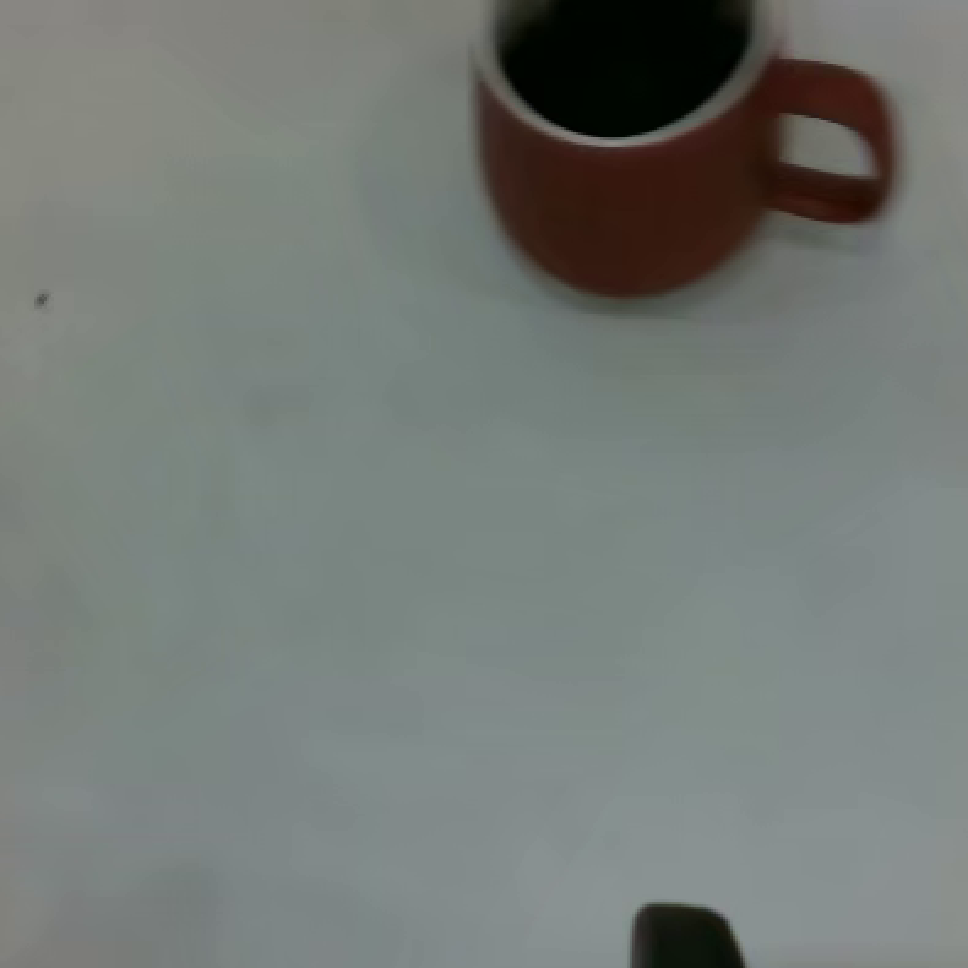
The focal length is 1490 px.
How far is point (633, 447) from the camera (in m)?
0.461
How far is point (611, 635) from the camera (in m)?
0.446
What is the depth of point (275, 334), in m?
0.485
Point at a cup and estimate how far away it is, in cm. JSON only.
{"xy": [638, 214], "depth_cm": 42.4}
